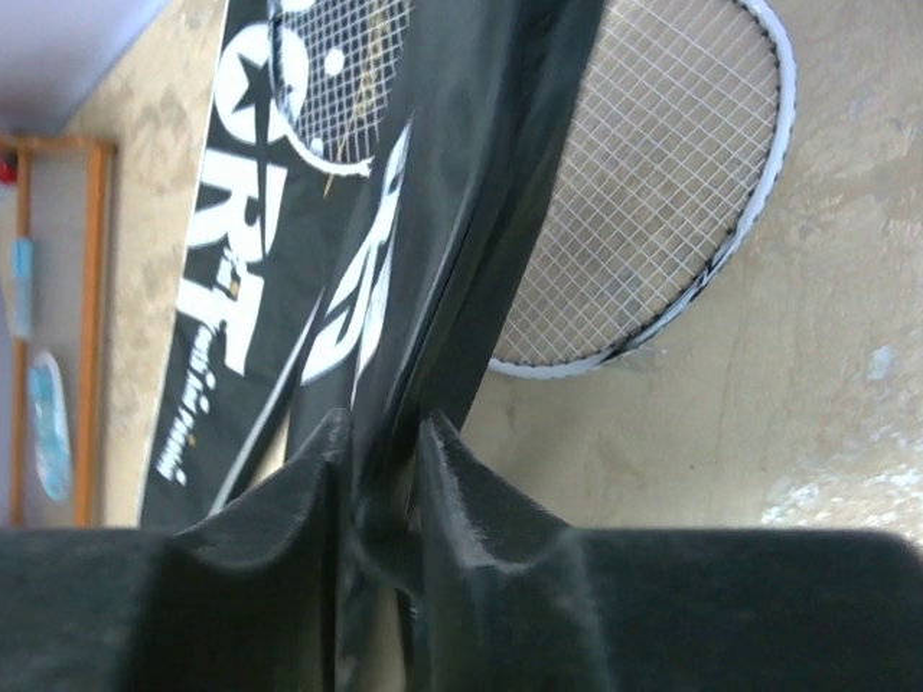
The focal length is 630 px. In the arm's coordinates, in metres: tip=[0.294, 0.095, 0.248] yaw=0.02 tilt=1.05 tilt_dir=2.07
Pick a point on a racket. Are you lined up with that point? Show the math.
Racket: at (675, 147)
Going straight down, the gripper lands at: (666, 377)
Gap right in the image ≈ 0.005 m
Gap up in the image ≈ 0.121 m
Image right, in the arm's axes = (cos(yaw), sin(yaw)) = (cos(0.02), sin(0.02)) = (1.000, 0.020)
Image up, in the arm's axes = (-sin(yaw), cos(yaw)) = (-0.020, 1.000)
Move = gap right × image right + gap up × image up = 0.005 × (1.000, 0.020) + 0.121 × (-0.020, 1.000) = (0.003, 0.121) m
New position = tip + move = (0.294, 0.095) + (0.003, 0.121) = (0.297, 0.216) m
Length of the move = √(0.003² + 0.121²) = 0.121 m
Lined up (within 0.02 m)? 0.121 ≥ 0.02, so no
